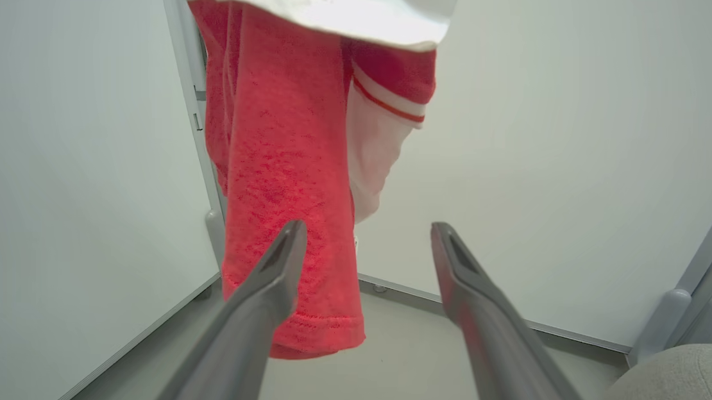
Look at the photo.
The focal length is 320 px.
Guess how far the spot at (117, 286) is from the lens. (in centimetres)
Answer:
About 54.8 centimetres.
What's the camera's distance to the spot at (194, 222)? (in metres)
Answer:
About 0.678 metres.
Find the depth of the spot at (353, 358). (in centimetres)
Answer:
About 65.8 centimetres.
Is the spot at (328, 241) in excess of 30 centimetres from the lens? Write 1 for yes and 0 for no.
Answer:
0
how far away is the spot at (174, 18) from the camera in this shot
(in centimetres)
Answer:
About 55.0 centimetres.
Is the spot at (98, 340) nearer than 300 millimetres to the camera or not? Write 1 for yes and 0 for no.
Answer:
0
